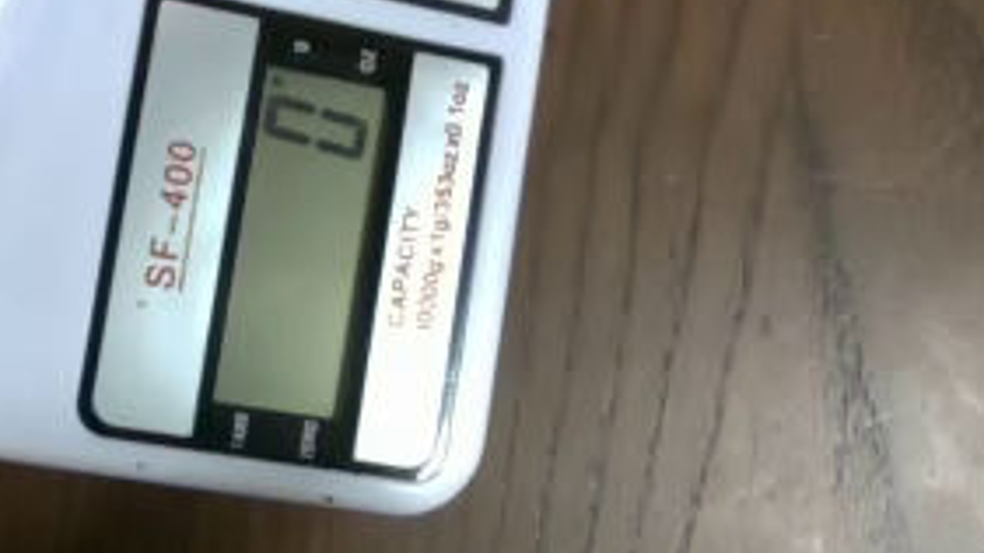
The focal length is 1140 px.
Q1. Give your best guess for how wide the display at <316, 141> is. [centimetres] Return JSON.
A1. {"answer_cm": 1.8}

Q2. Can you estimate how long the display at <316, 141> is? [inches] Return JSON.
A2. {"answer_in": 2.0}

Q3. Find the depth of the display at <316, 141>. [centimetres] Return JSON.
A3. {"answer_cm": 17.5}

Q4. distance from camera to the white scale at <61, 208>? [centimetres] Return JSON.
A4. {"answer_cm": 16.7}

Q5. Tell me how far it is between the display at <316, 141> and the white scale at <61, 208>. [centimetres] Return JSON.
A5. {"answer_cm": 4.0}

